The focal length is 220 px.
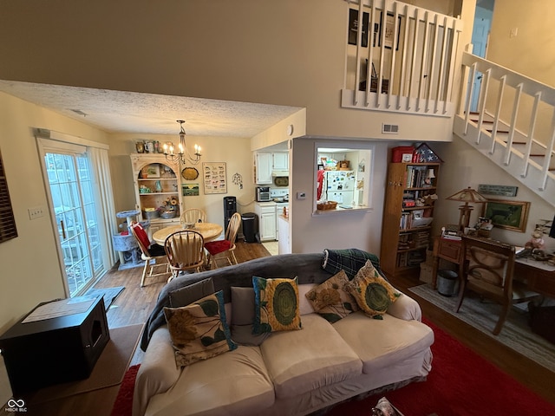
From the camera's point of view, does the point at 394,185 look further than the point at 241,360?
Yes

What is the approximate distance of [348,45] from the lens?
8.19 ft

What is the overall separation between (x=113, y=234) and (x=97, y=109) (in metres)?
2.22

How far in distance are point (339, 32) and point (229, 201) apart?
11.7ft

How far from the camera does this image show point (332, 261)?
2.03m

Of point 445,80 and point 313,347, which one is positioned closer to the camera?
point 313,347

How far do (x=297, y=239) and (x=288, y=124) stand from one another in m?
1.61

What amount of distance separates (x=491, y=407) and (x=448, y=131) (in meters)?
3.11

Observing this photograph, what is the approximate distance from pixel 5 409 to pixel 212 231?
229 centimetres

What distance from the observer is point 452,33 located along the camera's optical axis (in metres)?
2.85

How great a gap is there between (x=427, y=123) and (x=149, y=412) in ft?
13.0

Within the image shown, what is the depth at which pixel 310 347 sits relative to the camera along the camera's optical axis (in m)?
1.51

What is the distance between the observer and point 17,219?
1.92 meters

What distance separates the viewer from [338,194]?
4449 mm

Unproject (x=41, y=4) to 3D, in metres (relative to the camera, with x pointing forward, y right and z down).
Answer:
(1.58, -1.72, -1.48)

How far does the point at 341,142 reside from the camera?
316 cm

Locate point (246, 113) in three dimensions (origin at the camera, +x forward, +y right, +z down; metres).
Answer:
(2.65, -0.37, -1.15)

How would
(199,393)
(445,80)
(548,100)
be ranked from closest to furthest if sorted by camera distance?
(199,393) < (548,100) < (445,80)

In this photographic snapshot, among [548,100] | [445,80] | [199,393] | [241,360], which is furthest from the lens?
[445,80]

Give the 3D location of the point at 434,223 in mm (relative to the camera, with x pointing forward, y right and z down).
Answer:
(3572, 2571, 249)

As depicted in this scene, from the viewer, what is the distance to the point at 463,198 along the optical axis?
9.01ft

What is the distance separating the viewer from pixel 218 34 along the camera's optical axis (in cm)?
195

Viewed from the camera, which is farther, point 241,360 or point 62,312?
point 62,312
